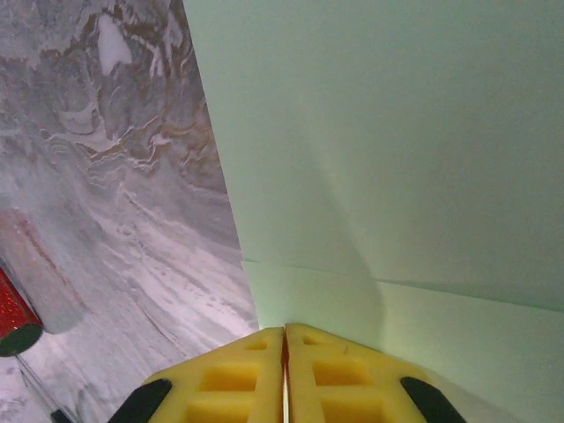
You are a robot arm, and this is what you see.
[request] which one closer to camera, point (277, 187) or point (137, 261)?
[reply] Point (277, 187)
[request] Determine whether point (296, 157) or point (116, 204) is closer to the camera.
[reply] Point (296, 157)
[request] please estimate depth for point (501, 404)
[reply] 0.061 m
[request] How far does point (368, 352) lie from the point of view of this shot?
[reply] 0.074 m
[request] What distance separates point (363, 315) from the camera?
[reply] 0.076 m
